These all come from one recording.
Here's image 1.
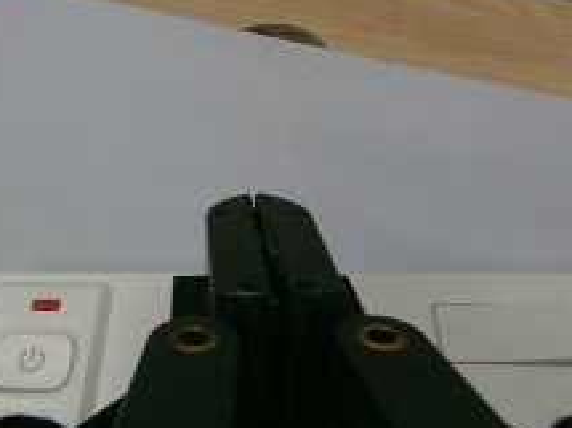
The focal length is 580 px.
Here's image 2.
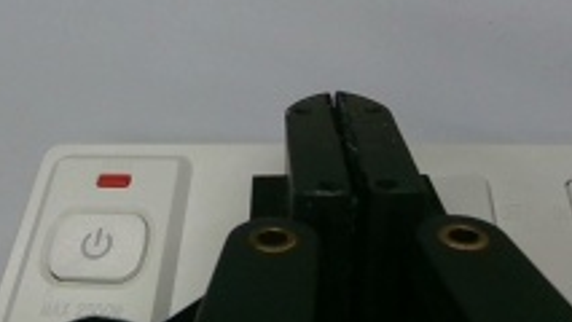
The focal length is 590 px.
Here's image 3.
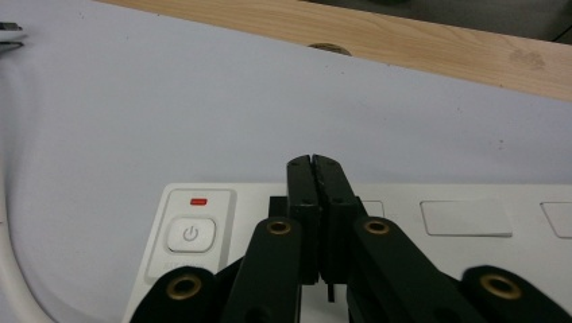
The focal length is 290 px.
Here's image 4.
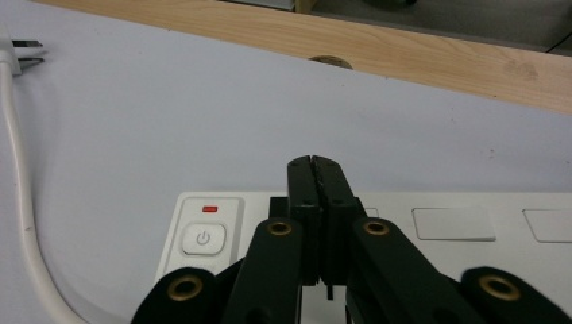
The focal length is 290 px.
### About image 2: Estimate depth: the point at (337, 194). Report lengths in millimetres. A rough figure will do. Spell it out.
seventy-seven millimetres

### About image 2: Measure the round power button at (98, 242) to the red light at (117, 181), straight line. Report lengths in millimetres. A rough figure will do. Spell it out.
thirteen millimetres

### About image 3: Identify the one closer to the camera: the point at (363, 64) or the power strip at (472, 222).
the power strip at (472, 222)

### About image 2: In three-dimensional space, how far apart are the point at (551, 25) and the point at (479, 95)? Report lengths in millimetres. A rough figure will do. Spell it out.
thirty-five millimetres

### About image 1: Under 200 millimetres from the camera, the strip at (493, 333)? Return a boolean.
true

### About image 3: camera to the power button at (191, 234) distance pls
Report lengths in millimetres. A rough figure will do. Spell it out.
one hundred ten millimetres

